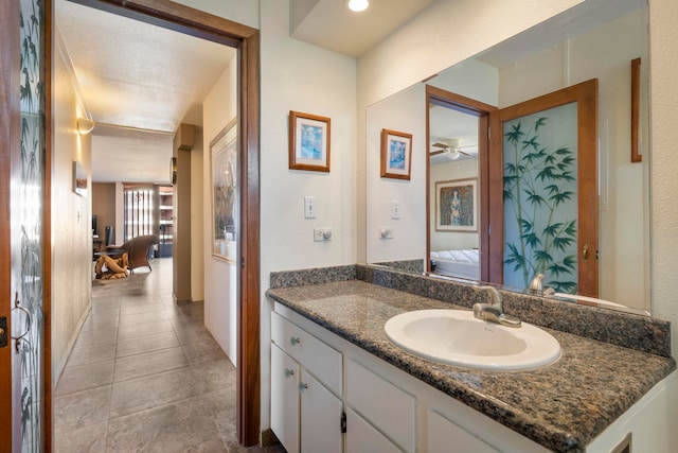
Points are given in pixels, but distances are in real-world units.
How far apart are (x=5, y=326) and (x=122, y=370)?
7.13ft

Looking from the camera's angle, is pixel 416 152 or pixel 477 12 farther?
pixel 416 152

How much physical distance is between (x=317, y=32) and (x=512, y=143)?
115 cm

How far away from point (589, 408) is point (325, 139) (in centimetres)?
161

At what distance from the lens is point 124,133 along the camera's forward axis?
4.71 m

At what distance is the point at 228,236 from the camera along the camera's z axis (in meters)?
2.81

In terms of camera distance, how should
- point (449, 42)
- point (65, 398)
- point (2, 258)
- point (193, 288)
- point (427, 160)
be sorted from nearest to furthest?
point (2, 258), point (449, 42), point (427, 160), point (65, 398), point (193, 288)

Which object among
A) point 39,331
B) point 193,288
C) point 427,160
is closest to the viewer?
point 39,331

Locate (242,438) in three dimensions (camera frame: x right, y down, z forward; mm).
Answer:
(-510, 1115, 1702)

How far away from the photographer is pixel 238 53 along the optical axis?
170cm

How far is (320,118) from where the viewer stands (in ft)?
6.06

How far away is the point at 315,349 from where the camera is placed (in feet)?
4.24

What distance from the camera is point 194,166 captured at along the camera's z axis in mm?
4539

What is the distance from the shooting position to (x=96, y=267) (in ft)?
21.7

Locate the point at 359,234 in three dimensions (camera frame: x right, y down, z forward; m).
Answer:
(0.13, 0.05, 1.99)

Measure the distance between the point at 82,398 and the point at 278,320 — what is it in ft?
5.48

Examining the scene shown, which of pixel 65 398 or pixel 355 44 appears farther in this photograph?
pixel 65 398

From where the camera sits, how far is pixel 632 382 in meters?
0.69

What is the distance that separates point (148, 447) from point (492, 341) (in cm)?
183

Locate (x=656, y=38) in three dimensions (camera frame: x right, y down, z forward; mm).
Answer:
(844, -499, 860)

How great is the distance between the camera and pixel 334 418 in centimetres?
117

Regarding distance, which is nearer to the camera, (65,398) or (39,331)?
(39,331)

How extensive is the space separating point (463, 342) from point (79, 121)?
3.86 m
